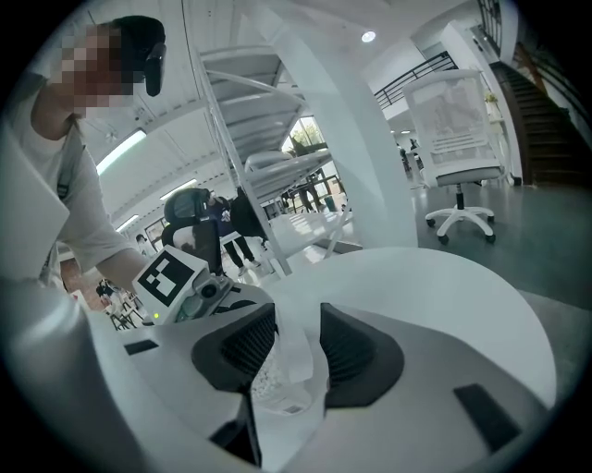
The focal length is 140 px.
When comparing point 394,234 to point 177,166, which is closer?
point 394,234

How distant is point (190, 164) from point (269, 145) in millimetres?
3050

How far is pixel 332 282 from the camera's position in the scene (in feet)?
0.94

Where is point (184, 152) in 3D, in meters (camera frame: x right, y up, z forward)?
(-2.421, 1.782, 2.298)

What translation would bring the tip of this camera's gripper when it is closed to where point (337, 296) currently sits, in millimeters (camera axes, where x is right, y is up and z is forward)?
(86, -65, 143)

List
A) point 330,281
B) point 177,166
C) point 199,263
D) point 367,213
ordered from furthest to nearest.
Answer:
point 177,166 → point 367,213 → point 330,281 → point 199,263

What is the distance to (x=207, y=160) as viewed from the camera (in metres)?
2.98

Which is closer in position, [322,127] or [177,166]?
[322,127]

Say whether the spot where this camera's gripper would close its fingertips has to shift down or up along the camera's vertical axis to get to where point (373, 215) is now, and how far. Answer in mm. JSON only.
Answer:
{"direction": "up", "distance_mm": 142}

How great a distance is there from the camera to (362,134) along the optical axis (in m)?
0.45

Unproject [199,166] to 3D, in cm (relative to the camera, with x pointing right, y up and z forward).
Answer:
(-245.6, 173.1, 293.3)

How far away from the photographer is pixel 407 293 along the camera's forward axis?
0.18 m

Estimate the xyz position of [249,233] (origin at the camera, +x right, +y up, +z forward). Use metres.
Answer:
(-0.212, 0.006, 0.616)

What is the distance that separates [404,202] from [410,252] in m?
0.47

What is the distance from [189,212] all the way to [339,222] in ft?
2.72

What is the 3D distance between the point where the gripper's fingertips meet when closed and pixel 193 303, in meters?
0.12

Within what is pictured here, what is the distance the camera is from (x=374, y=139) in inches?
18.39

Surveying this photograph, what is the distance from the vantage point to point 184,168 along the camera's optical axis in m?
2.79

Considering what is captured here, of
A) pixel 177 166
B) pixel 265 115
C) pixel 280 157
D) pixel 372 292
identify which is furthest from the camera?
pixel 177 166

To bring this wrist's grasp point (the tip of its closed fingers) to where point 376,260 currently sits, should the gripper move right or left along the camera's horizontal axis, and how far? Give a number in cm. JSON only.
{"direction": "right", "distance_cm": 18.3}

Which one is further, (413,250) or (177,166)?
(177,166)

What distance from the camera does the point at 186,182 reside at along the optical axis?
10.211 feet

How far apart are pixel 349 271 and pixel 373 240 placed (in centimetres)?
48.3

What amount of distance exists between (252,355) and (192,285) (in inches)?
4.46

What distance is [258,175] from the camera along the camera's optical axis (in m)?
0.59

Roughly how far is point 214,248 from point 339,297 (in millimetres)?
765

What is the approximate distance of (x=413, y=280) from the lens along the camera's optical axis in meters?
0.19
